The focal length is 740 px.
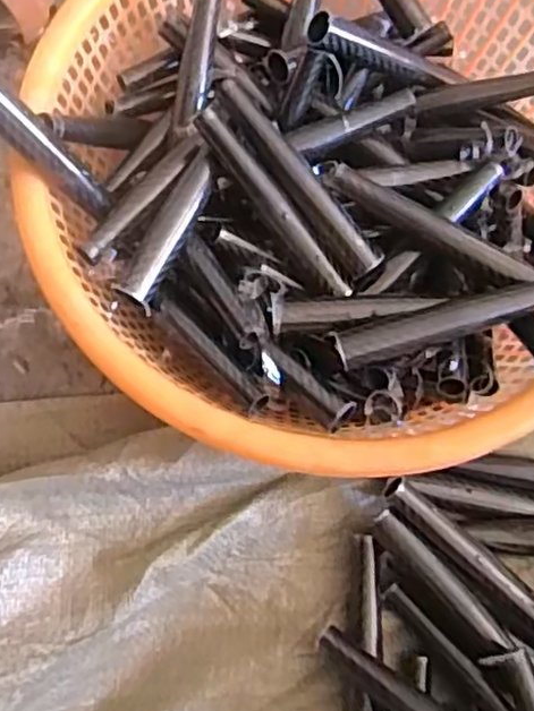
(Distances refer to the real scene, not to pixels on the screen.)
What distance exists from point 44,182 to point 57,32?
4.11 inches

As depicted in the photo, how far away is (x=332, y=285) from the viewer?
464 millimetres

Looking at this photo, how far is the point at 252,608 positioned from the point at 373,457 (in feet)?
0.51

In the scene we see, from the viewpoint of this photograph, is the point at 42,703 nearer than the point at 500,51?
Yes

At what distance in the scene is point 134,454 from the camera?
0.46 meters

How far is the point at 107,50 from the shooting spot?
499 millimetres

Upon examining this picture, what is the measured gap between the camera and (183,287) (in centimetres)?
47.0

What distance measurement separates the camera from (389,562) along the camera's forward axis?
49.5cm

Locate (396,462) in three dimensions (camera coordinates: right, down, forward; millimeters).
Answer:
(69, 56, 407)

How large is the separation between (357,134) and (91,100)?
18.9 centimetres

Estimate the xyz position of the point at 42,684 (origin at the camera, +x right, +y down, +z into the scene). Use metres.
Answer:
(-0.128, 0.185, 0.444)

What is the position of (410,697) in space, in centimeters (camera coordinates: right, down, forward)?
(8.1, 19.2, 44.5)

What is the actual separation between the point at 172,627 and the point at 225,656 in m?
0.04

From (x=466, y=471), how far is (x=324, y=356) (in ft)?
0.42

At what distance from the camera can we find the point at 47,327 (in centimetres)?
53.8

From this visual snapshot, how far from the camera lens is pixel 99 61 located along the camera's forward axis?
49.8 cm

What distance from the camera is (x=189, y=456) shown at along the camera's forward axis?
1.518 feet

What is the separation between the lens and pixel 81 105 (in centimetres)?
49.1

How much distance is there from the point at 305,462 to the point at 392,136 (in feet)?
0.82

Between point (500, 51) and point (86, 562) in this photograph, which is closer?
point (86, 562)

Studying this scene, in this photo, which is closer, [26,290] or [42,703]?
[42,703]
